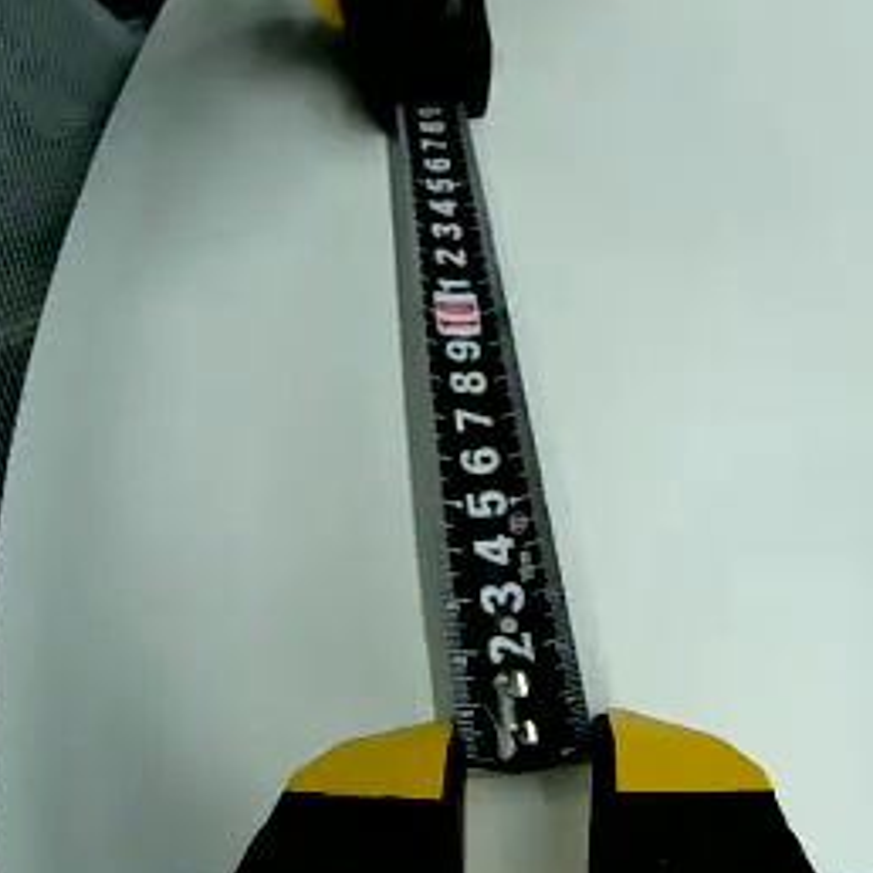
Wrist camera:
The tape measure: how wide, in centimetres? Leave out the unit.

2.5

